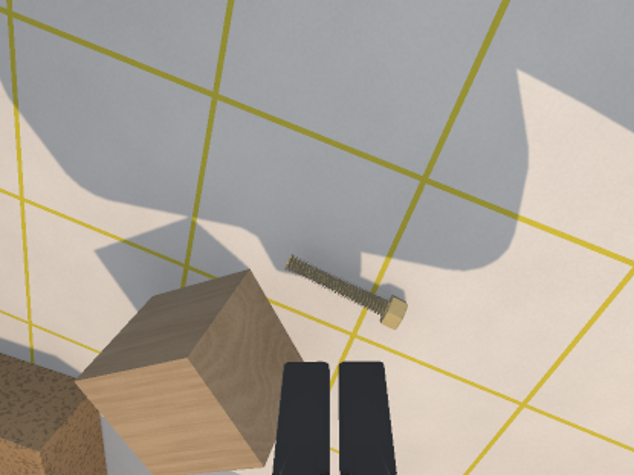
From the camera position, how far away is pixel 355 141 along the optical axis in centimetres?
12.1

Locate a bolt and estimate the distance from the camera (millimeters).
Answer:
(364, 297), 136 millimeters

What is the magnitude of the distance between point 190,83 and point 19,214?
0.08m

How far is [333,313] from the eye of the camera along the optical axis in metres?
0.15

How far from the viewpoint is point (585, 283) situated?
12.2 centimetres

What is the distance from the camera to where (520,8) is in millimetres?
99

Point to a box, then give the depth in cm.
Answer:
(0, 449), 17.5 cm

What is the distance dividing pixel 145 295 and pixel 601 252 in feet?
0.43

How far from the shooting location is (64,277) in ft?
0.56

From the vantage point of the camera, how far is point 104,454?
0.22 metres

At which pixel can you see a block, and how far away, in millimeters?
(196, 378), 120 millimeters

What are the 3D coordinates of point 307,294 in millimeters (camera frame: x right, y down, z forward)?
(-2, 16, 147)

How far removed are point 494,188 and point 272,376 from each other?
0.08 metres

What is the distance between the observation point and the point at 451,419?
0.512ft

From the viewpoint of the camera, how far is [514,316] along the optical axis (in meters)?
0.13

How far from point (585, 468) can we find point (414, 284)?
0.08 meters

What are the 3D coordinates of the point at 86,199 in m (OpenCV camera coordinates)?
(-0.066, -0.011, 0.152)
